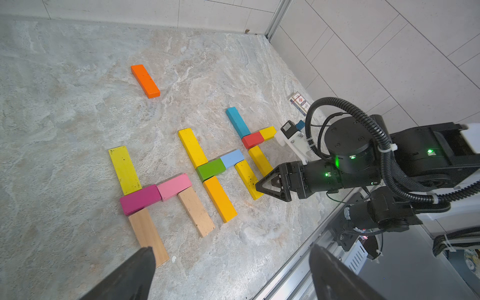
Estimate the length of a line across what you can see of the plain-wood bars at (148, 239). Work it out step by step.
Real size: about 8.7 cm
Opposite edges: (136, 212), (160, 264)
Apparent size = sqrt((160 - 136)^2 + (264 - 212)^2) = 57 px
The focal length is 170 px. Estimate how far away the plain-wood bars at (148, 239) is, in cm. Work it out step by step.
Depth = focal length * real size / apparent size = 170 * 8.7 / 57 = 25.9 cm
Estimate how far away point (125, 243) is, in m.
0.262
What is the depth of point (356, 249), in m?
0.410
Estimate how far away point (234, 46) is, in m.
0.639
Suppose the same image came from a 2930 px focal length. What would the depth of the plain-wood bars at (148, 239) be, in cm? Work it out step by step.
Depth = focal length * real size / apparent size = 2930 * 8.7 / 57 = 447.2 cm
